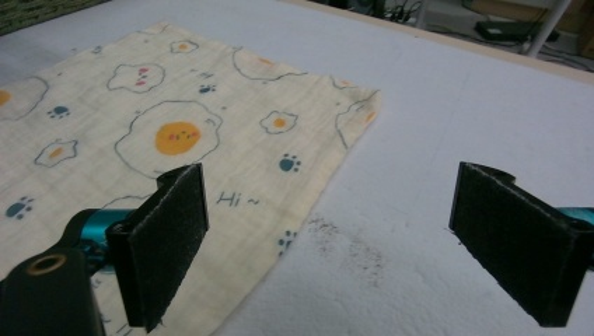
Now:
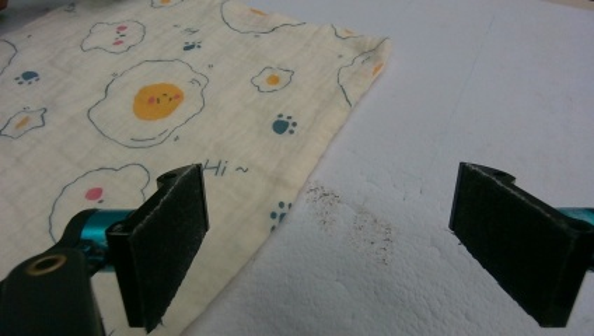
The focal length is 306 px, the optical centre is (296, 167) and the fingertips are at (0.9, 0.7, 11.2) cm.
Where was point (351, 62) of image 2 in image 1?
[347, 110]
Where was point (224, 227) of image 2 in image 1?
[239, 251]
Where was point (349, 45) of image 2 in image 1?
[345, 94]
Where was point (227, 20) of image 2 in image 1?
[239, 67]
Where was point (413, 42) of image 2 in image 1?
[401, 94]
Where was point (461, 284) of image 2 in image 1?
[440, 306]
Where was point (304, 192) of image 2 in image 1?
[307, 223]
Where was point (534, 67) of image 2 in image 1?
[503, 119]
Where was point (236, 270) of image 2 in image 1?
[248, 289]
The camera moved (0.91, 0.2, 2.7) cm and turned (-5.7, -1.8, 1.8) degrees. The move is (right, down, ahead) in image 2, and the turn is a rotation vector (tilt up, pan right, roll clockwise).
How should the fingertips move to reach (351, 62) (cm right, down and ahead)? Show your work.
Match in image 1: (347, 110)
Lens distortion: small
Without the rotation = (347, 110) rotated by (5.7, 1.8, -1.8) degrees = (356, 76)
Disparity in y = 76 - 62 = 14 px
Pixels from centre = 76 - 167 = -91 px
Depth = (focal length * move down - pixels from centre * move ahead) / disparity = (306 * 0.2 - (-91) * 2.7) / 14 = (61.2 - (-245.7)) / 14 = 306.9 / 14 = 21.9 cm
Right of the camera = (x - centre x) * depth / focal length = (351 - 296) * 21.9 / 306 = 3.9 cm
Down from the camera = (y - centre y) * depth / focal length = (62 - 167) * 21.9 / 306 = -7.5 cm
Offset = (right, down, depth) - fingertips = (3.9, -7.5, 21.9) - (0.9, 0.7, 11.2) = (3.0, -8.2, 10.7) cm
Between the fingers? no
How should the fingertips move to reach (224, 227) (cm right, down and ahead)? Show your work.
Match in image 1: (239, 251)
Lens distortion: small
Without the rotation = (239, 251) rotated by (5.7, 1.8, -1.8) degrees = (252, 220)
Disparity in x = 252 - 224 = 28 px
Pixels from centre = 252 - 296 = -44 px
Depth = (focal length * move right - pixels from centre * move ahead) / disparity = (306 * 0.91 - (-44) * 2.7) / 28 = (278.46 - (-118.8)) / 28 = 397.26 / 28 = 14.2 cm
Right of the camera = (x - centre x) * depth / focal length = (224 - 296) * 14.2 / 306 = -3.3 cm
Down from the camera = (y - centre y) * depth / focal length = (227 - 167) * 14.2 / 306 = 2.8 cm
Offset = (right, down, depth) - fingertips = (-3.3, 2.8, 14.2) - (0.9, 0.7, 11.2) = (-4.2, 2.1, 3.0) cm
Between the fingers? no
